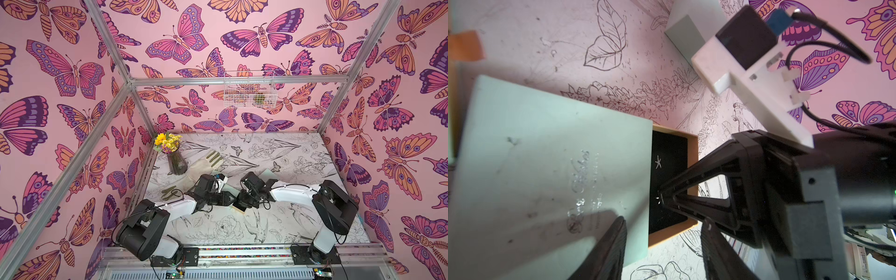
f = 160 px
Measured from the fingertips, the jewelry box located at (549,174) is 6.7 cm away.
